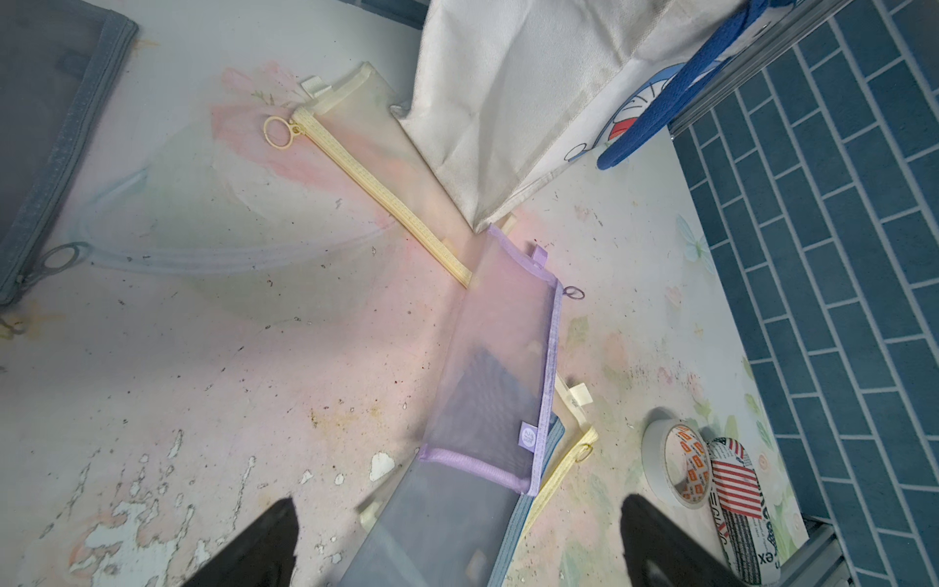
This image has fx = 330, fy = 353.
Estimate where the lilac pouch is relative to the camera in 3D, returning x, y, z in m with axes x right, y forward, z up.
(0.030, 0.315, -0.092)
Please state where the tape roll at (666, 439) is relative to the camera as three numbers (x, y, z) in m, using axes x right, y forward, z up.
(0.263, 0.416, -0.147)
